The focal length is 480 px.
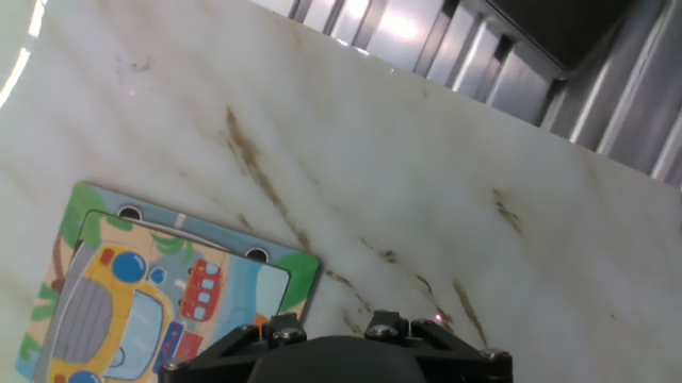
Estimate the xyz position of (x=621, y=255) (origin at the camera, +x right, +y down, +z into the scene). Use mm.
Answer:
(173, 43, 301)

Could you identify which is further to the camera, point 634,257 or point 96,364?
point 634,257

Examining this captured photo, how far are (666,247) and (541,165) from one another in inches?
3.78

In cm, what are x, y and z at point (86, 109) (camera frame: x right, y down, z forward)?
(-14.7, -4.4, 27.6)

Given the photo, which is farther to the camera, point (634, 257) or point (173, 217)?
point (634, 257)

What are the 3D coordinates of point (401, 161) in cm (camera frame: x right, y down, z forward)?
(3.4, -1.5, 28.9)

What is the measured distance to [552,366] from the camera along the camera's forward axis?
303mm

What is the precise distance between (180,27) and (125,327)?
0.578ft

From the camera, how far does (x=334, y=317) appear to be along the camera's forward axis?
0.292m

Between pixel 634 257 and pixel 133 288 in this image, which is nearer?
pixel 133 288

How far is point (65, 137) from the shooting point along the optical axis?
0.276 m

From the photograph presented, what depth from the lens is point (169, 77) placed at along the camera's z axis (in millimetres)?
278

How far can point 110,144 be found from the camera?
0.278m

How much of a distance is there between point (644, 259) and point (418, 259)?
142 mm

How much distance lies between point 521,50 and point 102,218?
26.3 cm

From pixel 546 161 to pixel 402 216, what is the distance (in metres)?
0.094

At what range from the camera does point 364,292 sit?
293 millimetres

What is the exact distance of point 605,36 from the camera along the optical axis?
28.3cm

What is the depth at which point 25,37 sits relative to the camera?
271mm

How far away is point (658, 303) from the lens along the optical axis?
304 millimetres

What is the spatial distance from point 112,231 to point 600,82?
0.997ft
